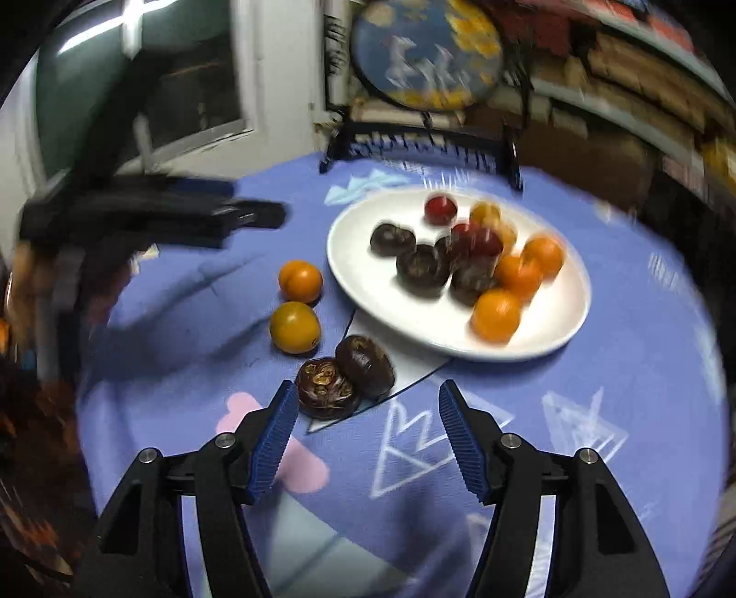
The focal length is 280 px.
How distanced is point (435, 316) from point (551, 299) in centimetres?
12.0

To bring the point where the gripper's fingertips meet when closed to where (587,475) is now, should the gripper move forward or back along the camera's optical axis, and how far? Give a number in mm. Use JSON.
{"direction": "back", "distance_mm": 75}

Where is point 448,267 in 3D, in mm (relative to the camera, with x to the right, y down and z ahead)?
(62, -36, 216)

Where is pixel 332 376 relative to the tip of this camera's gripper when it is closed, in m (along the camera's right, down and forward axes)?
(-0.024, 0.002, 0.039)

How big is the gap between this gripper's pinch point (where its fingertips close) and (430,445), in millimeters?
62

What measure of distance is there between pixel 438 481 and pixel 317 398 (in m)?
0.09

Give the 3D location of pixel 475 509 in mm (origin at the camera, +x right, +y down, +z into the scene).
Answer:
(60, 112, 124)

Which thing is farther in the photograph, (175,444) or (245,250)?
(245,250)

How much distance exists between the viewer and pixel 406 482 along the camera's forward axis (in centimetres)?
14.0

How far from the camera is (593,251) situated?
12.22 inches

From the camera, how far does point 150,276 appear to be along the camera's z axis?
27.4cm

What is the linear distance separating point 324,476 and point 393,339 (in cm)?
11.1

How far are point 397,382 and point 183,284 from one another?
0.810 ft

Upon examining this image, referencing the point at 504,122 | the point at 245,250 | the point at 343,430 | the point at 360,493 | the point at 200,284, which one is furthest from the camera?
the point at 504,122

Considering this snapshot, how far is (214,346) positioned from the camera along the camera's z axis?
205mm

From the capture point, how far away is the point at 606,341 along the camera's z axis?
0.20m

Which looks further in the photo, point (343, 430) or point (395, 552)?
point (343, 430)

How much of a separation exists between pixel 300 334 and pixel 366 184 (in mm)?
332

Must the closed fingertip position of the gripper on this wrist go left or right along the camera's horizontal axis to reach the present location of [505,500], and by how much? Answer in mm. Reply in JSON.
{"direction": "right", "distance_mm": 33}

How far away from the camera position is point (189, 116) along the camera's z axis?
87.1 centimetres

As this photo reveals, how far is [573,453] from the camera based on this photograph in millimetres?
138

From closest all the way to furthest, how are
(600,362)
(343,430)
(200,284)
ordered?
(343,430)
(600,362)
(200,284)

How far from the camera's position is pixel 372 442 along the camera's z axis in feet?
0.52

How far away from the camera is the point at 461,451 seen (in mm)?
88

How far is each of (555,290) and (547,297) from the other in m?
0.01

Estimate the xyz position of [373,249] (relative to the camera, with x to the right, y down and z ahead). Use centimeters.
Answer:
(0.4, -6.2, 27.0)

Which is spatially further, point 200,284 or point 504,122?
point 504,122
